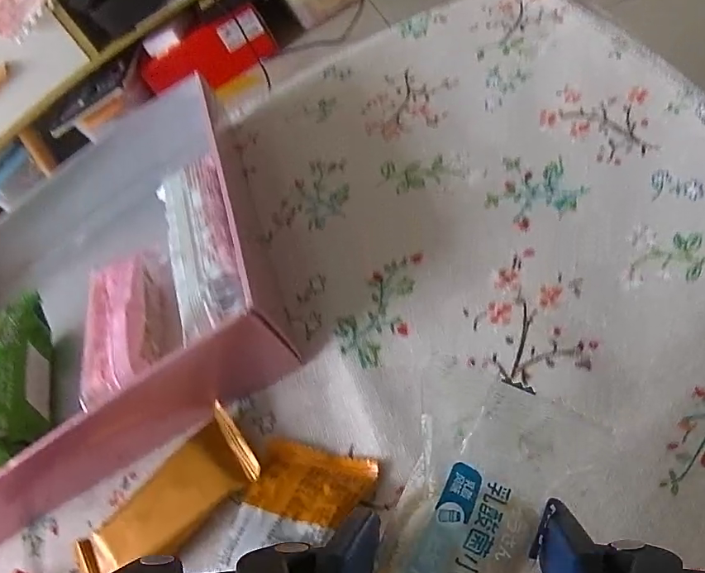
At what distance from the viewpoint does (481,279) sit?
236 millimetres

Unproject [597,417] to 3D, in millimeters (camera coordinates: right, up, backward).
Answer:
(80, -42, -186)

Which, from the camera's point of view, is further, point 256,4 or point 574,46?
point 256,4

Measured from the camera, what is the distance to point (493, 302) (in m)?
0.23

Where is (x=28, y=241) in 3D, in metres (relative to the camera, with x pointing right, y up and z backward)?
(-0.218, 0.036, -0.373)

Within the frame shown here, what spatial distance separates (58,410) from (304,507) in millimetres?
174

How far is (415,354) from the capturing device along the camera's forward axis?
0.753 feet

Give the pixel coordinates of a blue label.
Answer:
[442, 557]

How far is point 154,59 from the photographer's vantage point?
972 mm

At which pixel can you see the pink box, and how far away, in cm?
(127, 446), 25.1 cm

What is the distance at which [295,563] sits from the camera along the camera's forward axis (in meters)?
0.09

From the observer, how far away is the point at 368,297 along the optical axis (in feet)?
0.83

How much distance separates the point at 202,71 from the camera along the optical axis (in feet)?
3.31

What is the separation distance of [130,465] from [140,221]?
0.15m

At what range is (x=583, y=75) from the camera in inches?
10.88

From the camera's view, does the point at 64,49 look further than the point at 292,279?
Yes

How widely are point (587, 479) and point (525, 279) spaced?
0.08 m

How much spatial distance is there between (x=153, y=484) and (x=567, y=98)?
0.25 meters
